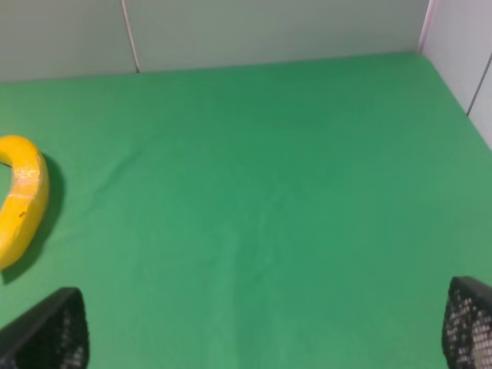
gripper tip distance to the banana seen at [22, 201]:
15.6 inches
